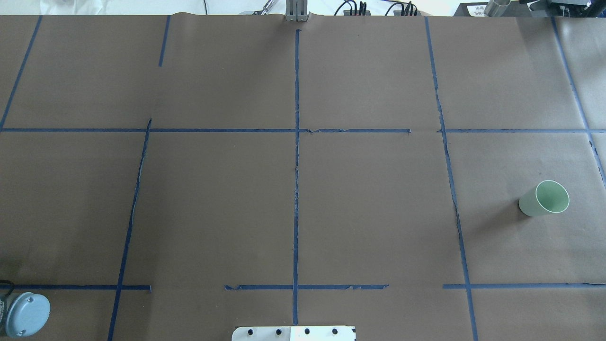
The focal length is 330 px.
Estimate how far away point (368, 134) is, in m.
0.899
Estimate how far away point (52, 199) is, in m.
0.824
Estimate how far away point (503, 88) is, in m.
0.951
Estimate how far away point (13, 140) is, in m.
0.881
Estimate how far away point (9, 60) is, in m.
0.975
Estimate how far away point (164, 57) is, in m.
0.976
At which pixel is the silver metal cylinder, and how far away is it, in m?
(494, 8), 1.076 m
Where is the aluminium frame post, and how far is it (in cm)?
(296, 10), 98.9 cm
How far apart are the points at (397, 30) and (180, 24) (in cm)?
67.5
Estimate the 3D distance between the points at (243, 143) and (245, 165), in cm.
6.6
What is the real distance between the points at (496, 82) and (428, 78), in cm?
19.6
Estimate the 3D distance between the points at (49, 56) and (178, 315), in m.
0.856
